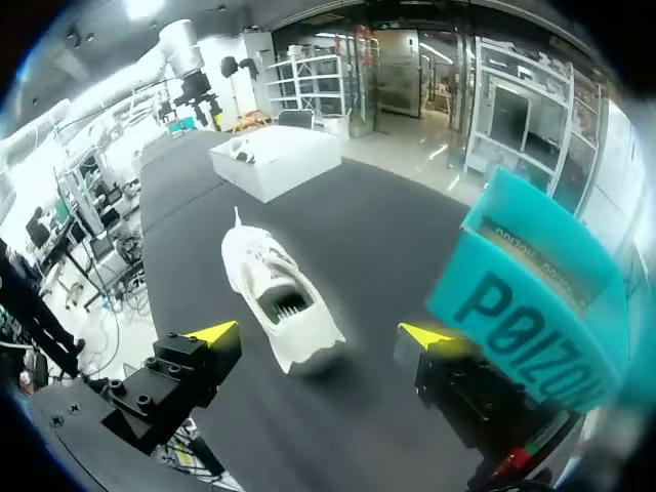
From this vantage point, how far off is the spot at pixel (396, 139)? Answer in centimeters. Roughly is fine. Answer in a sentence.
Seen from the camera, the spot at pixel (396, 139) lies at a depth of 303 cm.
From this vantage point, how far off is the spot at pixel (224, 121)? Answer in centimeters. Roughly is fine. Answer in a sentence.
Seen from the camera, the spot at pixel (224, 121) lies at a depth of 399 cm.
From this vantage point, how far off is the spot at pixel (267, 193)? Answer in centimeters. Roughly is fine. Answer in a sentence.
Seen from the camera, the spot at pixel (267, 193) lies at a depth of 52 cm.
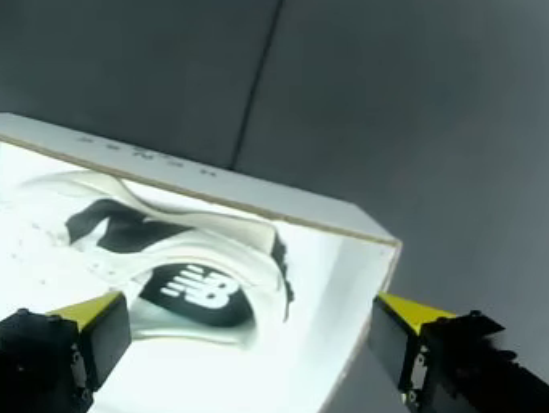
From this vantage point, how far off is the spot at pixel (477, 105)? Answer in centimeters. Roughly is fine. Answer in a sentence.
Seen from the camera, the spot at pixel (477, 105) lies at a depth of 30 cm.
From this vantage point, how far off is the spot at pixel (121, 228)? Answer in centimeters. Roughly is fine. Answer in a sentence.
Seen from the camera, the spot at pixel (121, 228) lies at a depth of 23 cm.
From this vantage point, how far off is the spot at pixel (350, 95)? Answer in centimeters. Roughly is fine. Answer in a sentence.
Seen from the camera, the spot at pixel (350, 95) lies at a depth of 29 cm.
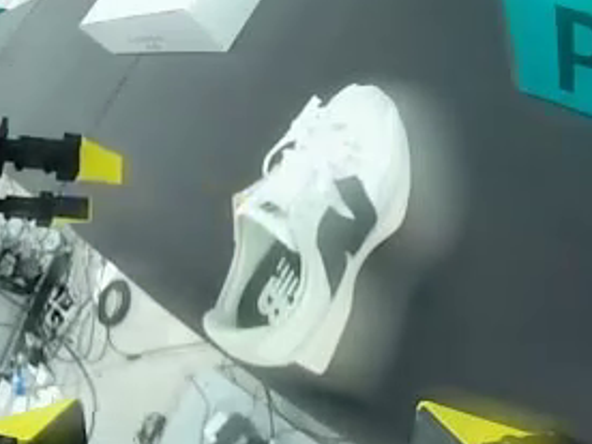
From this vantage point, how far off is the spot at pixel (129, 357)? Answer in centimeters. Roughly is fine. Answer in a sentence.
Seen from the camera, the spot at pixel (129, 357) lies at a depth of 155 cm.
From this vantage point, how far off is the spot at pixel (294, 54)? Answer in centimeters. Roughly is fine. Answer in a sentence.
Seen from the camera, the spot at pixel (294, 54) lies at a depth of 58 cm.
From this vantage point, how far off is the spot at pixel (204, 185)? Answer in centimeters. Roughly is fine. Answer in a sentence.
Seen from the camera, the spot at pixel (204, 185) lies at a depth of 57 cm.
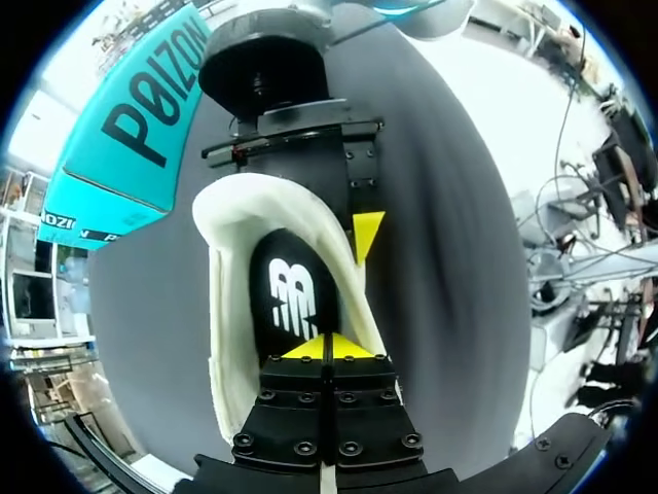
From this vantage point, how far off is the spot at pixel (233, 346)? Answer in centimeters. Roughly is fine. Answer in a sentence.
Seen from the camera, the spot at pixel (233, 346) lies at a depth of 9 cm.
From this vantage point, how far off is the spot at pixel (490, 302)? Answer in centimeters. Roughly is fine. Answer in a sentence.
Seen from the camera, the spot at pixel (490, 302) lies at a depth of 15 cm.
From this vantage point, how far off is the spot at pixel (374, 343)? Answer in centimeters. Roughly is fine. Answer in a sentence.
Seen from the camera, the spot at pixel (374, 343) lies at a depth of 10 cm.
